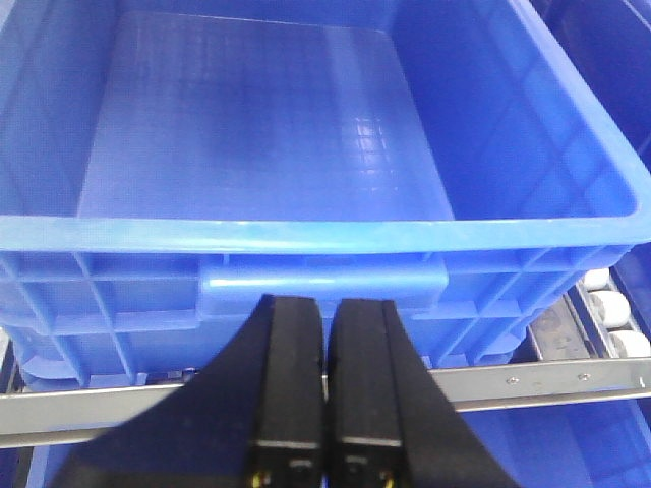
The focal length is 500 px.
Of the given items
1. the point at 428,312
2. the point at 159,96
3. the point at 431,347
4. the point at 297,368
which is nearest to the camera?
the point at 297,368

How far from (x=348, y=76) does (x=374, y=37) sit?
85mm

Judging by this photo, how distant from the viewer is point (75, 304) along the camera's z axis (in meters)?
0.227

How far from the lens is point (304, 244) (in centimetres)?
19.2

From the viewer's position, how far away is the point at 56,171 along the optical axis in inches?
13.11

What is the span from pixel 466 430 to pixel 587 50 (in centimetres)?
51.4

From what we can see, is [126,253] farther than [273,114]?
No

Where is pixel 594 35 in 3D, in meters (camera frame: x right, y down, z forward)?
(0.265, -0.175, 0.476)

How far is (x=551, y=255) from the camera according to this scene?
23.6cm

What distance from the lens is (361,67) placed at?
1.785 feet

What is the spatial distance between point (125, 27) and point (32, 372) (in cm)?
38.0

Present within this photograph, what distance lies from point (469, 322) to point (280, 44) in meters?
0.389

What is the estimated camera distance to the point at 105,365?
0.285 meters

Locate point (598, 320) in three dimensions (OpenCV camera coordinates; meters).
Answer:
(0.213, 0.075, 0.378)

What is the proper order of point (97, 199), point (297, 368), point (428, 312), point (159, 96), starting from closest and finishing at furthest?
point (297, 368) < point (428, 312) < point (97, 199) < point (159, 96)

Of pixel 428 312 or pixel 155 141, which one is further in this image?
pixel 155 141

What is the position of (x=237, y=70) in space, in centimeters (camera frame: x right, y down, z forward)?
(-7.7, -15.3, 51.1)

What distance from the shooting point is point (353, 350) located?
9.8 cm

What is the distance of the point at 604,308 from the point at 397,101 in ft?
0.880

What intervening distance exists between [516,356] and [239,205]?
0.234 metres

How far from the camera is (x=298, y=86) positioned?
0.511m

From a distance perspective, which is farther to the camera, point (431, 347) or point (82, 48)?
point (82, 48)

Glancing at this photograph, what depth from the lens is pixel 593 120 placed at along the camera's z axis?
0.274m
